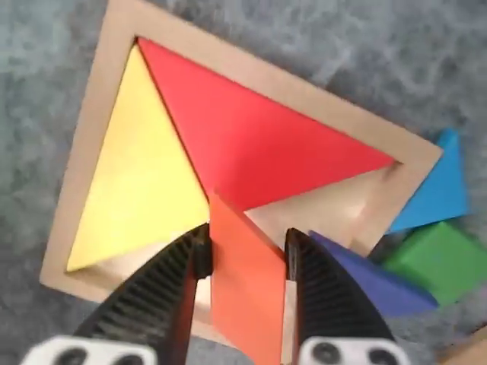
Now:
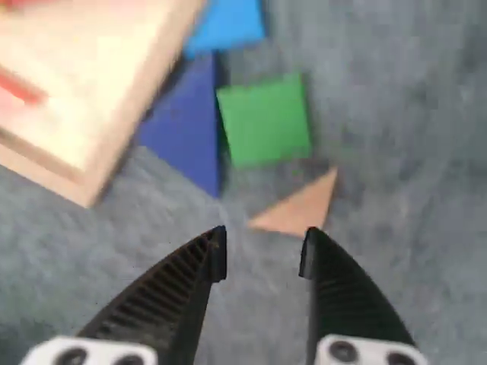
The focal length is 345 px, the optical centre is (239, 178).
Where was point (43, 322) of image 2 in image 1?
out of view
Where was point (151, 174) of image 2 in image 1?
hidden
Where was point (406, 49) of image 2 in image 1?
out of view
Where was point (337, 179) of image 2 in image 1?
out of view
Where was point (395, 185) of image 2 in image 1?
out of view
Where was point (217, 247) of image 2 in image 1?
on the gripper
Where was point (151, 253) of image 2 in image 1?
out of view
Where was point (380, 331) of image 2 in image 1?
on the gripper
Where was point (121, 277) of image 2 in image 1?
out of view
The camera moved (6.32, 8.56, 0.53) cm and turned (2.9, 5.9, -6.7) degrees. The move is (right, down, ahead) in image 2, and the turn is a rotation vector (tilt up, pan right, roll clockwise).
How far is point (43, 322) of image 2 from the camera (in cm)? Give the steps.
In image 1: out of view, so can't triangulate
Estimated depth ~ 19.5 cm
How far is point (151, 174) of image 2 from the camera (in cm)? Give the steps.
In image 1: hidden, so can't triangulate
Estimated depth ~ 16.4 cm
